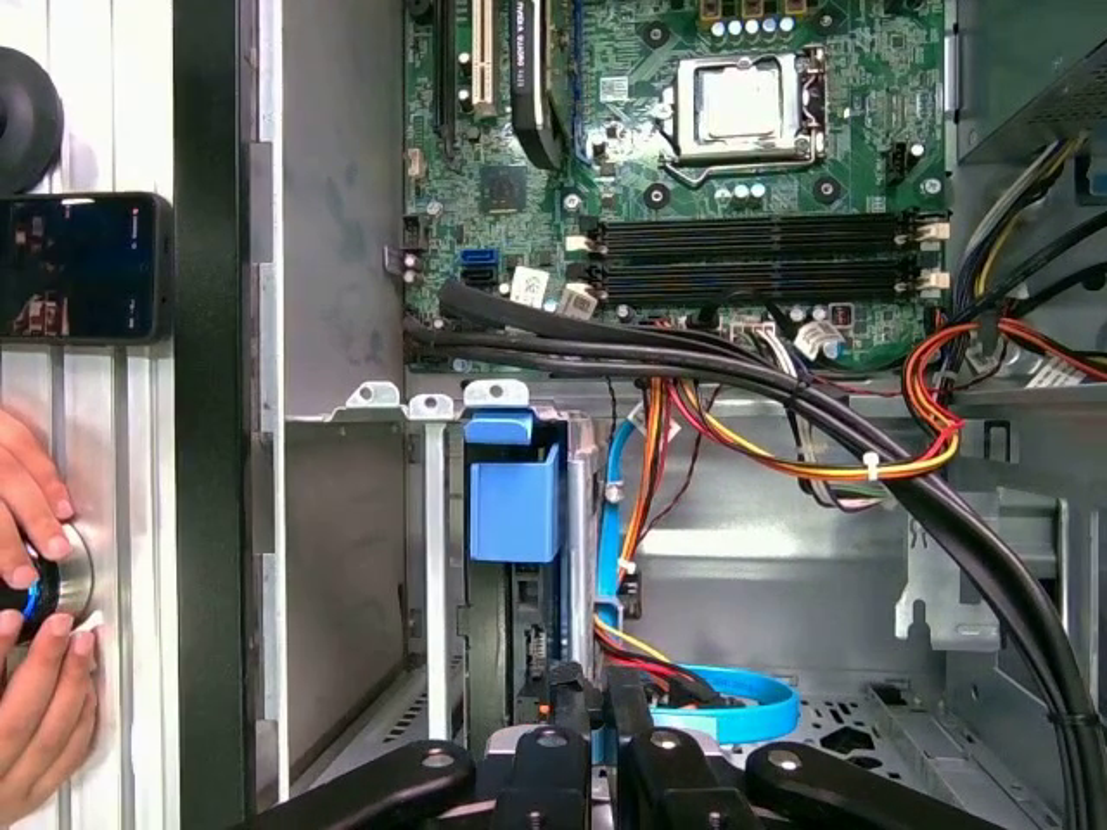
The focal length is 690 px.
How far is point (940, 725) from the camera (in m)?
0.29
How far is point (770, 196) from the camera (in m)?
0.31
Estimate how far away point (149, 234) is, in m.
0.36
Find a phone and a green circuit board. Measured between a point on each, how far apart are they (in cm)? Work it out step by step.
Phone: pixel (87, 258), depth ≈ 36.2 cm
Green circuit board: pixel (478, 197), depth ≈ 32.6 cm
Offset across the image ≈ 21.4 cm
Depth offset = 36.2 − 32.6 = 3.6 cm
Straight-line distance = √(offset across the image² + depth offset²) = √(21.4² + 3.6²) = 21.7 cm
